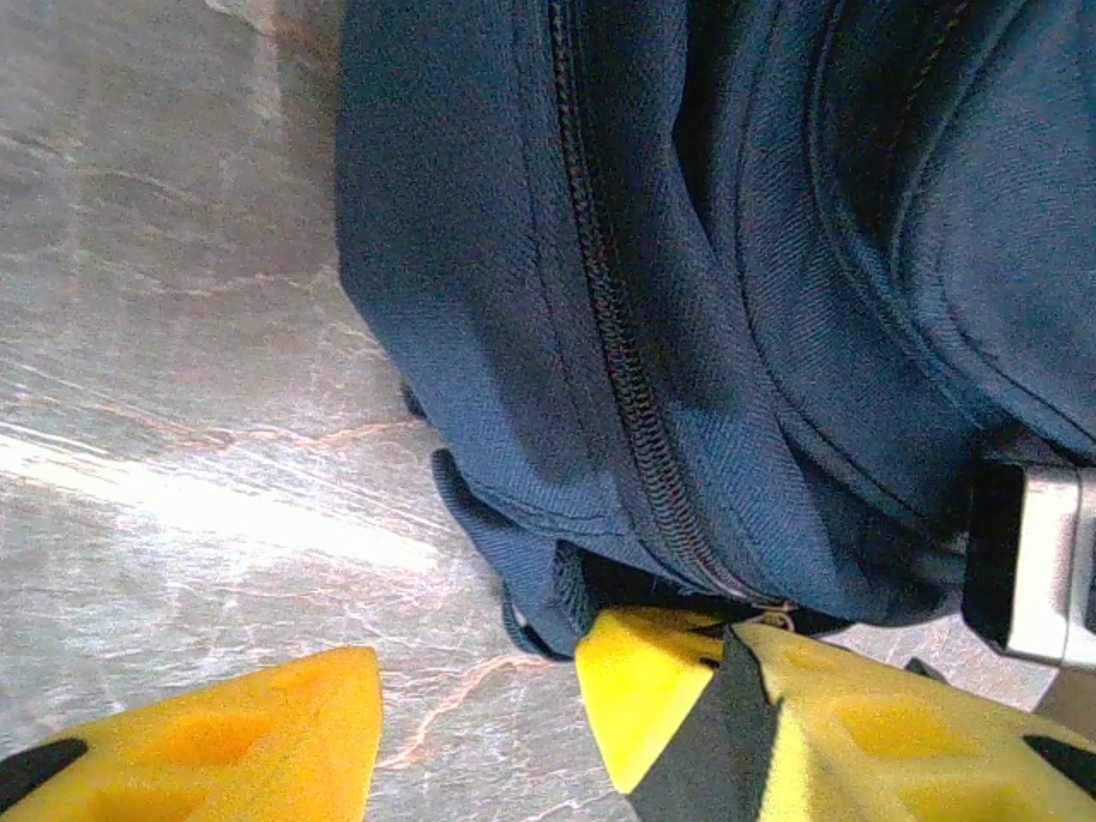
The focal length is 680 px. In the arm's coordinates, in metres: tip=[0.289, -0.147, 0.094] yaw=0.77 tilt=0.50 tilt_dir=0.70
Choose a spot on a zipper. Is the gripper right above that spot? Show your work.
Zipper: pixel (615, 343)
Spot straight below the gripper: (382, 420)
Offset right in the picture ≈ 0.024 m
Offset up in the picture ≈ 0.035 m
Picture right, in the arm's axes = (cos(yaw), sin(yaw)) = (cos(0.77), sin(0.77)) = (0.718, 0.696)
Picture up, in the arm's axes = (-sin(yaw), cos(yaw)) = (-0.696, 0.718)
Move = offset right × picture right + offset up × picture up = 0.024 × (0.718, 0.696) + 0.035 × (-0.696, 0.718) = (-0.007, 0.042) m
Goal = tip + move = (0.289, -0.147) + (-0.007, 0.042) = (0.282, -0.105) m
Distance to move = √((-0.007)² + 0.042²) = 0.043 m
Lined up (within 0.02 m)? 0.043 ≥ 0.02, so no
